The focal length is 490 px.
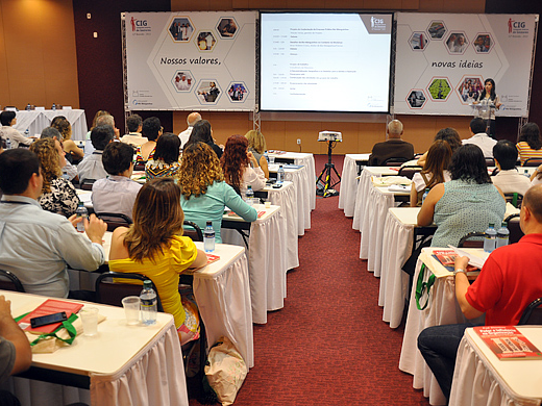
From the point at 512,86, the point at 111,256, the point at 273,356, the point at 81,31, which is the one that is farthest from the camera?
the point at 81,31

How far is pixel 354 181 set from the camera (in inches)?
270

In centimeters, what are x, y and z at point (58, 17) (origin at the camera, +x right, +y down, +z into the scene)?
(-512, -450, 1210)

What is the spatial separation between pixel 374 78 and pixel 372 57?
44cm

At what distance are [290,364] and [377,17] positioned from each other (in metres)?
9.06

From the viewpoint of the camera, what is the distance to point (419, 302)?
113 inches

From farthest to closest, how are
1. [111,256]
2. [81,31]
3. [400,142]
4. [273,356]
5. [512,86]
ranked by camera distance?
[81,31] > [512,86] > [400,142] > [273,356] > [111,256]

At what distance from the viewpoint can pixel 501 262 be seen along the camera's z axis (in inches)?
82.8

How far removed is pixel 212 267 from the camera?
2.74 metres

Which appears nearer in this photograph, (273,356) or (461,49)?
(273,356)

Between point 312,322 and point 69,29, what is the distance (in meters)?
11.2

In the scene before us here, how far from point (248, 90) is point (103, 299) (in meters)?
9.16

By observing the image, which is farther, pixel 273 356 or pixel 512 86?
pixel 512 86

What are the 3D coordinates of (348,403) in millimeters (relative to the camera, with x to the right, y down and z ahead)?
(446, 1152, 2831)

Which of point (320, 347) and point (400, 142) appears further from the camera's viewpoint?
point (400, 142)

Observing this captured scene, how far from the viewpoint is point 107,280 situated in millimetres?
2756

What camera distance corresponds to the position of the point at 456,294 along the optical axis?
2452mm

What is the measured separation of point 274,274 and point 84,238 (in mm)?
1845

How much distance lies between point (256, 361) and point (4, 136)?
5958 millimetres

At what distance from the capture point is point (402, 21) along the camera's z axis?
1042cm

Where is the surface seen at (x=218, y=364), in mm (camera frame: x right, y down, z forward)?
(-302, 931, 2850)

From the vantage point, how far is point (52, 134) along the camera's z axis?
563 cm

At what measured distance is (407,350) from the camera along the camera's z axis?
3094 mm
